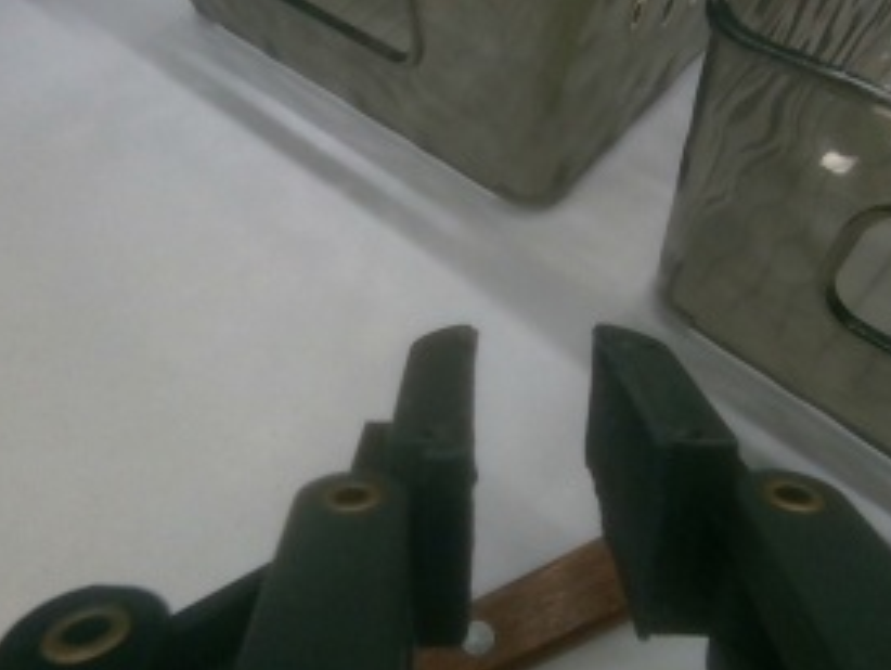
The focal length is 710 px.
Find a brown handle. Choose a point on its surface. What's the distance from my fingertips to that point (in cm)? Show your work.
Where the fingertips would meet: pixel (525, 390), depth ≈ 11.2 cm
Brown handle: pixel (547, 613), depth ≈ 12.5 cm
Forward = object depth - fingertip depth = 12.5 - 11.2 = 1.3 cm
Right of the fingertips ≈ 0.5 cm
Down from the fingertips ≈ 4.1 cm
Total distance = √(forward² + right² + down²) = √(1.3² + 0.5² + 4.1²) = 4.3 cm
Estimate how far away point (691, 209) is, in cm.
13.4
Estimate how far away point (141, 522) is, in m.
0.151
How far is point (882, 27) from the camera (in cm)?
19.1
